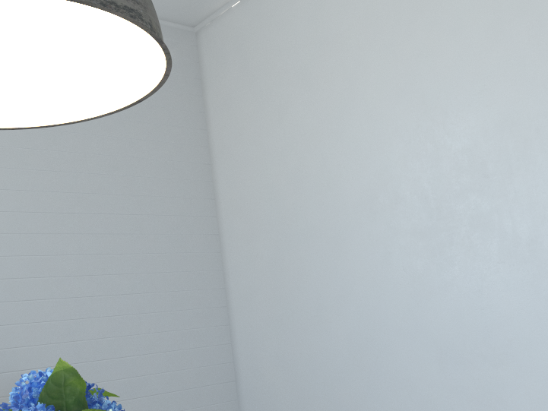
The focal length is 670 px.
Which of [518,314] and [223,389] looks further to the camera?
[223,389]

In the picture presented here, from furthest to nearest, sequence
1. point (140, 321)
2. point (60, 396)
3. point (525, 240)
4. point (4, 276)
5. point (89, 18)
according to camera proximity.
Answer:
point (140, 321) → point (4, 276) → point (525, 240) → point (89, 18) → point (60, 396)

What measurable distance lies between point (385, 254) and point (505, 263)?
2.61 ft

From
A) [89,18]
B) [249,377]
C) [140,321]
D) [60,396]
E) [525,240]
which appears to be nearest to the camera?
[60,396]

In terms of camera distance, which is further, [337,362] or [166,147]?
[166,147]

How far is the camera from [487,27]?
12.4 feet

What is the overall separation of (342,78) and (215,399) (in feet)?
8.40

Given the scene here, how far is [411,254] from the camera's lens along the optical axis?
161 inches

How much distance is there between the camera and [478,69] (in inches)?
150

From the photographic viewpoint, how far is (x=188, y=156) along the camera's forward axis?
5454 millimetres

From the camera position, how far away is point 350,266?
14.6 feet

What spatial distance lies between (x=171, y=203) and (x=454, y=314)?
7.80 ft

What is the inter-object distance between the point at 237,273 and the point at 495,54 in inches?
99.3

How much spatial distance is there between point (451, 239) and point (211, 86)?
2.58 metres

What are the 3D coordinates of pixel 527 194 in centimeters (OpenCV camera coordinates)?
(131, -6, 358)

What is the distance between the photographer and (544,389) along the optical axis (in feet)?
11.4

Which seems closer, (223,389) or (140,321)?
(140,321)

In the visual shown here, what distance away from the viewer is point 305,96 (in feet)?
15.7

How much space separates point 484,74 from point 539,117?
0.41 m

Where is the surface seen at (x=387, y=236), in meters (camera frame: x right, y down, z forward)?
(0.70, 0.20, 4.23)

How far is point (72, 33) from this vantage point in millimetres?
1447

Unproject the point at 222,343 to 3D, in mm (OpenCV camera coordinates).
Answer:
(-409, 1088, 5268)

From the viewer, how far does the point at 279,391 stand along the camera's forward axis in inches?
193
